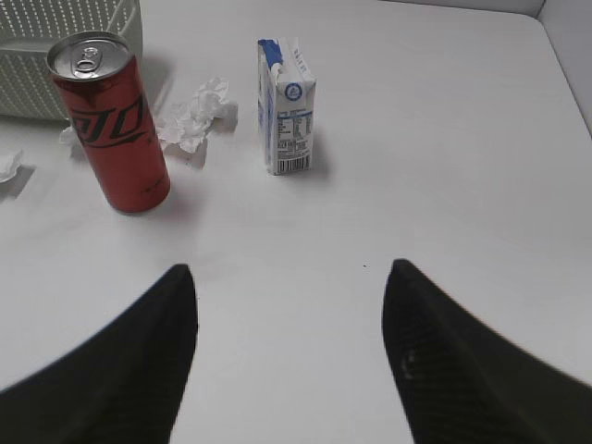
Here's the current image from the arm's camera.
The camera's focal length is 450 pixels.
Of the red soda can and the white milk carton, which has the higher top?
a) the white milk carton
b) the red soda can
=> b
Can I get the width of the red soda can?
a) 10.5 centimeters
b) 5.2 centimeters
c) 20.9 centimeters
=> b
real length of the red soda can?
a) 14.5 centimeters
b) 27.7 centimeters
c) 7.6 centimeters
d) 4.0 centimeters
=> a
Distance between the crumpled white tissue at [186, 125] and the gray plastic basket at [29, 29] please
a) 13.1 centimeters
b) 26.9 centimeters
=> b
